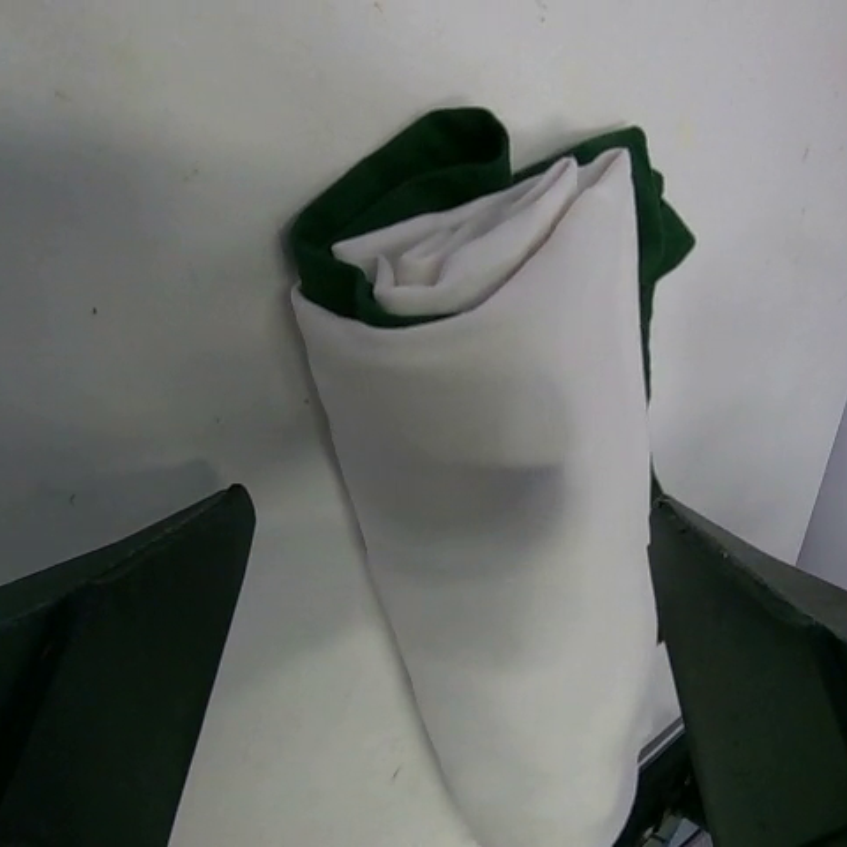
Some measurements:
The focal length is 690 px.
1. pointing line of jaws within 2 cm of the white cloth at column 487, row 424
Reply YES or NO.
YES.
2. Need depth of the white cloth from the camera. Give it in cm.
~16.7 cm.
